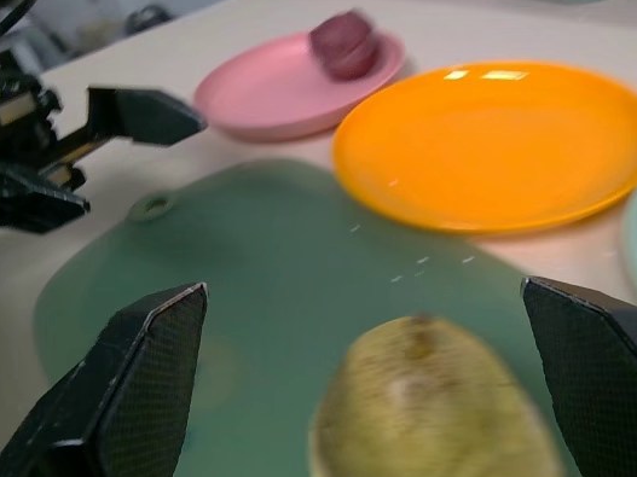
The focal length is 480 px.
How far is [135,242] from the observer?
1.060 ft

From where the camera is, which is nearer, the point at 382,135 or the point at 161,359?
the point at 161,359

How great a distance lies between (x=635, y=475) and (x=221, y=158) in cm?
35.8

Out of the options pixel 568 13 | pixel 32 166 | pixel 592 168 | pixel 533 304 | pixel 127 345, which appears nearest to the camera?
pixel 127 345

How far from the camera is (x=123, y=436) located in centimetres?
6.0

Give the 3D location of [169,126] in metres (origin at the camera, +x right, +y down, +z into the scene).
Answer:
(-0.072, -0.055, 0.235)

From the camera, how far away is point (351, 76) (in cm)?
43.6

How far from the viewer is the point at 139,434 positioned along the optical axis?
6.5 cm

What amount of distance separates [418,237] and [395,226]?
0.056 ft

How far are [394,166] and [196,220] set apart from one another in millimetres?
140

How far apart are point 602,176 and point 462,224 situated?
0.280 feet

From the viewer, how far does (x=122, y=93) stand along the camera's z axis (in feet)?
0.770

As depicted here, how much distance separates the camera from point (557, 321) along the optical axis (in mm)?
85

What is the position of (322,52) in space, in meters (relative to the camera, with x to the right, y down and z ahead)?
(0.003, -0.165, 0.429)

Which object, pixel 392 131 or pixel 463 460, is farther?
pixel 392 131

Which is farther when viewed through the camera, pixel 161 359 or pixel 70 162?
pixel 70 162

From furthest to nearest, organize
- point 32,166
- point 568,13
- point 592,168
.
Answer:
point 568,13 > point 592,168 > point 32,166

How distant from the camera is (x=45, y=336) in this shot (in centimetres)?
27.5

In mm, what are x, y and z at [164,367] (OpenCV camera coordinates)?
(-24, 21, 75)

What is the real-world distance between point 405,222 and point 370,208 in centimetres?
3.3

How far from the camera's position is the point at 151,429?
0.068m

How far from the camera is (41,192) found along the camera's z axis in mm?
168
